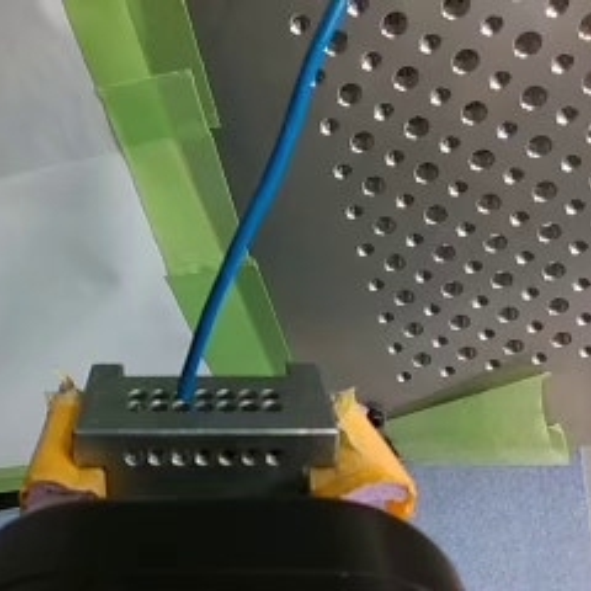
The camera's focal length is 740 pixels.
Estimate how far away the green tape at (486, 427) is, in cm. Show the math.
True size ~ 7.1 cm
Edge pixels: (411, 460), (546, 420)
Apparent size = sqrt((546 - 411)**2 + (460 - 420)**2) = 141 px
Depth = focal length * true size / apparent size = 740 * 7.1 / 141 = 37.3 cm
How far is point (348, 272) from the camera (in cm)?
32.9
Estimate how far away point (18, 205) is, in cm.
34.0
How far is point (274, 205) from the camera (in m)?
0.312
